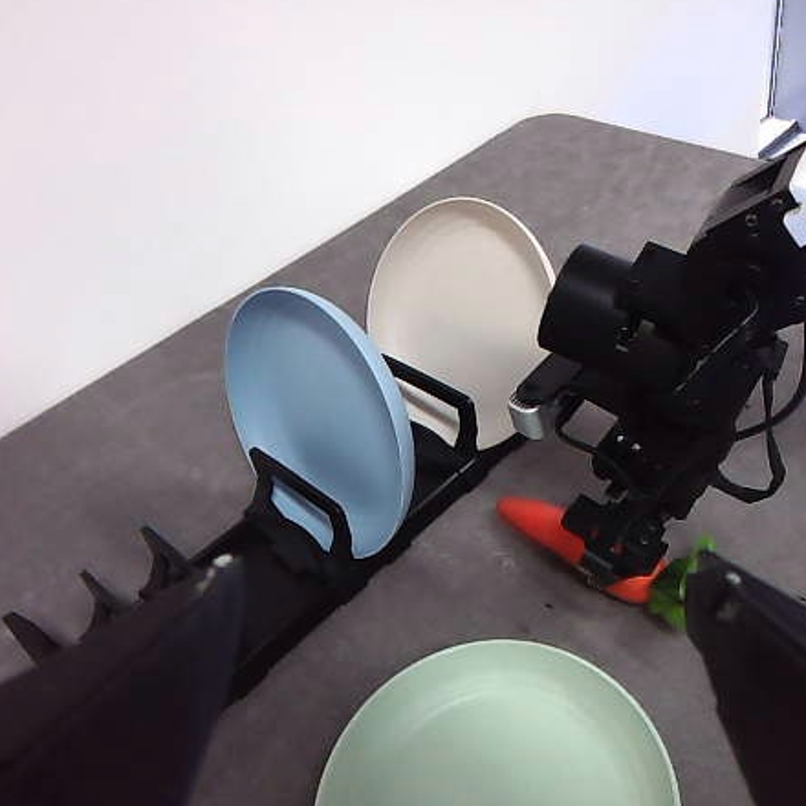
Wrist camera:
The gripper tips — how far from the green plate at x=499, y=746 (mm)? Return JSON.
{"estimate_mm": 405}
